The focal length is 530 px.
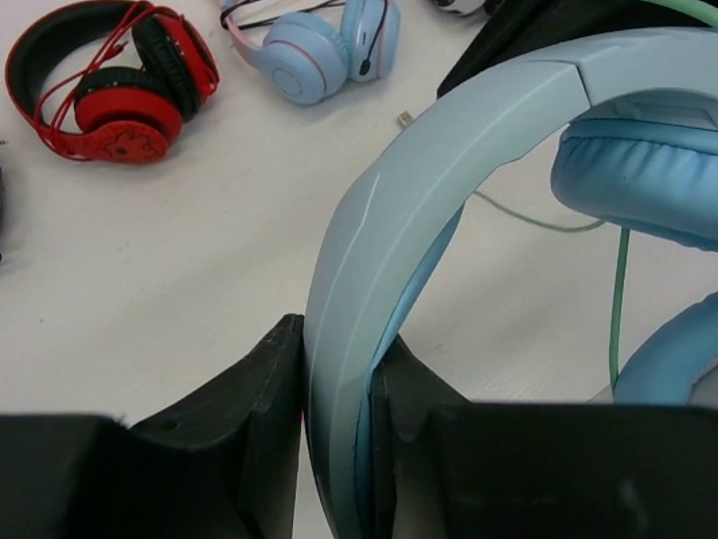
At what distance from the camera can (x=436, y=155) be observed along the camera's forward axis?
0.330 feet

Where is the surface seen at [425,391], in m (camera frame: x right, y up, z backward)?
(0.011, -0.020, -0.087)

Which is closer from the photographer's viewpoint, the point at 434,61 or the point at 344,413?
the point at 344,413

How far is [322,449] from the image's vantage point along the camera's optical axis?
0.359 ft

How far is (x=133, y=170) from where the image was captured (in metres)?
0.489

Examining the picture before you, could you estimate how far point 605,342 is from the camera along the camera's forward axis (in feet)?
1.611

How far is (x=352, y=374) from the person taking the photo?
10.2 cm

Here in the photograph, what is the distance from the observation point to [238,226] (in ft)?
1.590

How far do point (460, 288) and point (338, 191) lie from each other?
148 millimetres

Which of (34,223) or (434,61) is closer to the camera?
(34,223)

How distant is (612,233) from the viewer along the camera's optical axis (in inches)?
20.73

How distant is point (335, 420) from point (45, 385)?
1.353ft

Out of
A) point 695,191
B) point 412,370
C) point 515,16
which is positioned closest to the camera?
point 412,370

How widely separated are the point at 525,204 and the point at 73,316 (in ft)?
1.412

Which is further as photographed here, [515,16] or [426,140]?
[515,16]

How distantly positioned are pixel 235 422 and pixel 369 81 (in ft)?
1.723

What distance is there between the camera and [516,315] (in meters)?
0.489

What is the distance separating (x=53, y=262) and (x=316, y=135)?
0.268 m

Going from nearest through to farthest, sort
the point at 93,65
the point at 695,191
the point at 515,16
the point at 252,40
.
the point at 695,191 < the point at 515,16 < the point at 93,65 < the point at 252,40

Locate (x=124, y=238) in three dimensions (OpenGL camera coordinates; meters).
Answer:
(-0.211, 0.028, -0.469)

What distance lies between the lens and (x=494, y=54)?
0.539 ft

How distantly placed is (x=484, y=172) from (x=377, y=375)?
0.043 meters

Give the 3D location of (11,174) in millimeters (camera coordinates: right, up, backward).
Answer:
(-319, 88, -475)
